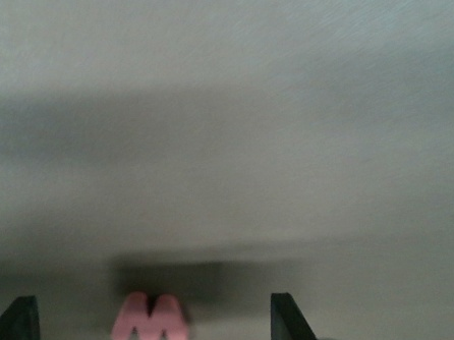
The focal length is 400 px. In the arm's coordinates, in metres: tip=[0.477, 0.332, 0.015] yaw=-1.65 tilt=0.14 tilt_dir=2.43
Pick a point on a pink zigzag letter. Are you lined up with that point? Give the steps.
Pink zigzag letter: pixel (166, 320)
Going straight down, the gripper lands at: (161, 273)
Error right in the picture ≈ 0.003 m
Error up in the picture ≈ -0.019 m
Picture right, in the arm's axes = (cos(yaw), sin(yaw)) = (cos(-1.65), sin(-1.65)) = (-0.079, -0.997)
Picture up, in the arm's axes = (-sin(yaw), cos(yaw)) = (0.997, -0.079)
Move = error right · picture right + error up · picture up = 0.003 · (-0.079, -0.997) + (-0.019) · (0.997, -0.079) = (-0.019, -0.001) m
New position = tip + move = (0.477, 0.332) + (-0.019, -0.001) = (0.458, 0.331) m
Length of the move = √((-0.019)² + (-0.001)²) = 0.019 m
Lined up (within 0.02 m)? 0.019 < 0.02, so yes
